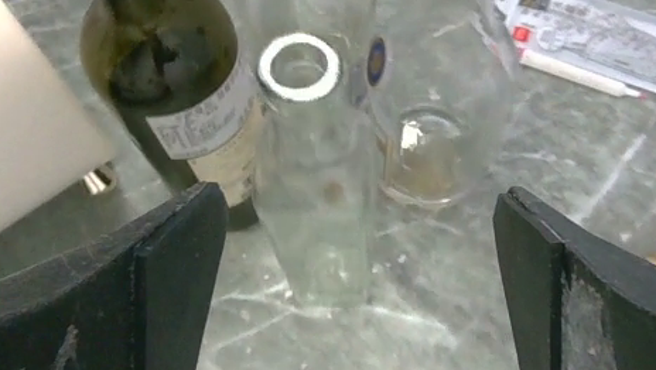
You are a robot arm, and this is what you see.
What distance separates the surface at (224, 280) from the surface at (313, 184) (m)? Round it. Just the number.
0.20
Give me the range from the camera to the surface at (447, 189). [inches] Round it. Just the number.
17
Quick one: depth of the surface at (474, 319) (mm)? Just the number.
422
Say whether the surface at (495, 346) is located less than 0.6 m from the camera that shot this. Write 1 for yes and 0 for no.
1
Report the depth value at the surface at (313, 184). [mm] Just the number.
261
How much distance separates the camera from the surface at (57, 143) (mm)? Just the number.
359
